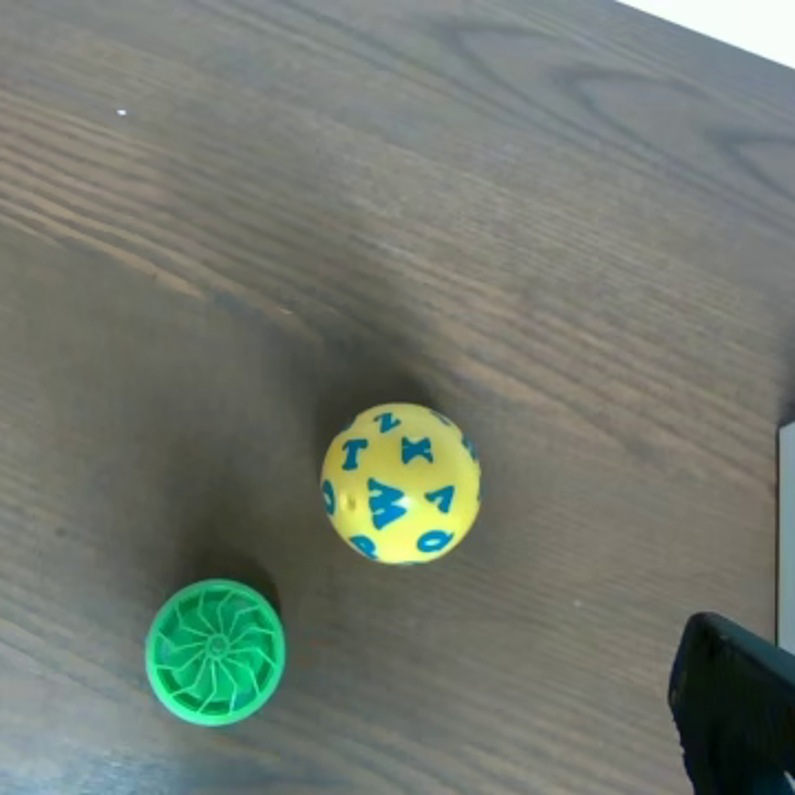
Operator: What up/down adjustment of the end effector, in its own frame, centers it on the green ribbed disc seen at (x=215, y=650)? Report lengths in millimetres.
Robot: The TCP, moving up or down in the gripper's own frame to center on the green ribbed disc seen at (x=215, y=650), needs to go 126 mm down.
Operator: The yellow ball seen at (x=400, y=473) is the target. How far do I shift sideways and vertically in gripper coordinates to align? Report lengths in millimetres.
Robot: In gripper coordinates, pointing the fingers straight at the yellow ball seen at (x=400, y=473) calls for a shift of 29 mm to the right and 69 mm down.
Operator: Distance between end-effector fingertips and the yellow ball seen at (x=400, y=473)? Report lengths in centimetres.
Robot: The yellow ball seen at (x=400, y=473) is 17.2 cm away.
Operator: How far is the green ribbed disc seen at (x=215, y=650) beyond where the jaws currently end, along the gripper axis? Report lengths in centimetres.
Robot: About 12.4 cm.
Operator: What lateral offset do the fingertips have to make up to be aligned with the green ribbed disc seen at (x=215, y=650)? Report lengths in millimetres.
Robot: Around 39 mm to the left.
